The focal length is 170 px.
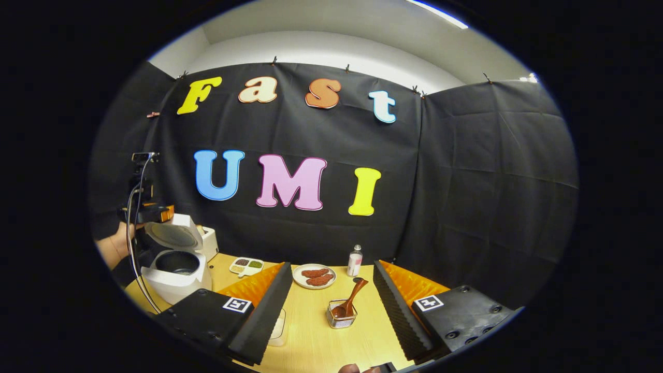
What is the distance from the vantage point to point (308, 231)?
0.892 m

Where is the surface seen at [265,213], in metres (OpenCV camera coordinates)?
(-0.360, 0.147, 0.841)

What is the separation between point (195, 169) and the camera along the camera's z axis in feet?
2.272

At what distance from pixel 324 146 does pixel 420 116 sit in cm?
83.7

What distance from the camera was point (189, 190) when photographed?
2.270 ft

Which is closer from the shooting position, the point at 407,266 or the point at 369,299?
the point at 369,299

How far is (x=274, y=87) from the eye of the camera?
764 millimetres

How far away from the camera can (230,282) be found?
521mm

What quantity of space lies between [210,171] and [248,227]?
418mm

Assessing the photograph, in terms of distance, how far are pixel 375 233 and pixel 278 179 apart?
2.237 ft

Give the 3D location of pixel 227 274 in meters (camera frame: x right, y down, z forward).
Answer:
(-0.492, 0.452, 0.570)

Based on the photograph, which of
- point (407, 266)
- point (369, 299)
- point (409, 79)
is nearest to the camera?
point (369, 299)

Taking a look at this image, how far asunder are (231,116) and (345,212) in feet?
2.981

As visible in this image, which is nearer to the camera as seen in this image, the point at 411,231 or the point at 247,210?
the point at 247,210

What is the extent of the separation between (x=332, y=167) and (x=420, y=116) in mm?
858

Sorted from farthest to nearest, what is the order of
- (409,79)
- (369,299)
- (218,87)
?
(409,79) > (218,87) > (369,299)

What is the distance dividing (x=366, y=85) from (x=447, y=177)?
87.4 cm

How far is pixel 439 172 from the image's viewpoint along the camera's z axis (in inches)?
35.40

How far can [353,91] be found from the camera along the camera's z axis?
0.896 metres

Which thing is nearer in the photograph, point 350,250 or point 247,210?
point 247,210

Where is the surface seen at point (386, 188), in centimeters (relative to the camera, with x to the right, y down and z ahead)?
(32.9, -1.0, 97.7)

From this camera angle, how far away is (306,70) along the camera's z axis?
79.3cm

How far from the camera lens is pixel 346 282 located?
25.93 inches
